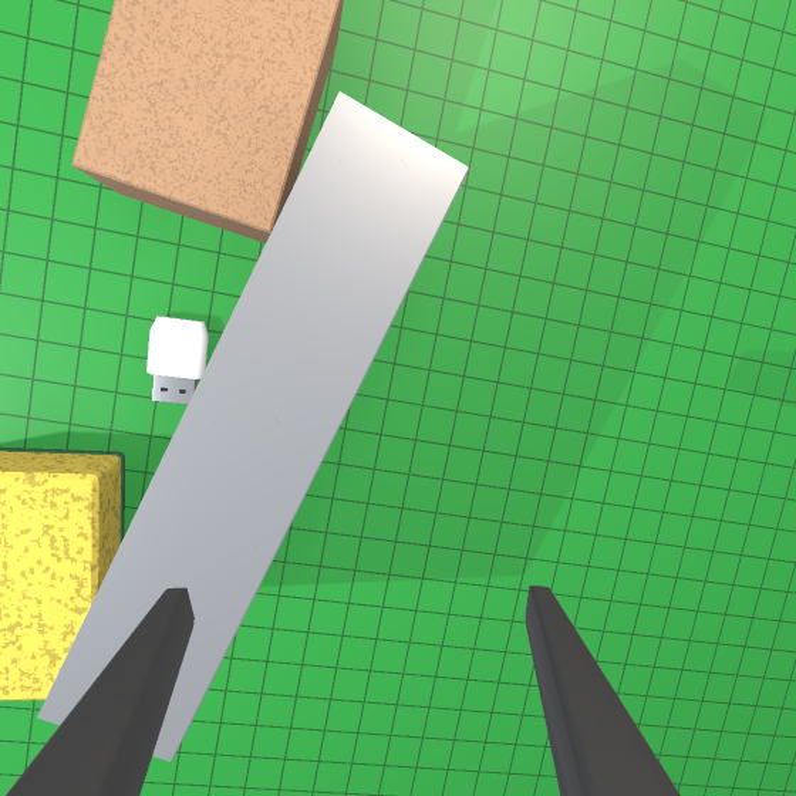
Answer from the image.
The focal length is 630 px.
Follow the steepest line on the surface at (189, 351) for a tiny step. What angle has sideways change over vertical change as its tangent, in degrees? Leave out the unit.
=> 90
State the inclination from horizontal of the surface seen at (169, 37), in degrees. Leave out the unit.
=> 0
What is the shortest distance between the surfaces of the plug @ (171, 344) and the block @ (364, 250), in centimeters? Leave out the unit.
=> 0.7
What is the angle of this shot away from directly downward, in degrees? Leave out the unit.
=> 12
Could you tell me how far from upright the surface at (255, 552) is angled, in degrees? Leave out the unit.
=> 90
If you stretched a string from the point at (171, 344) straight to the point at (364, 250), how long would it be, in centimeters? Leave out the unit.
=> 12.9
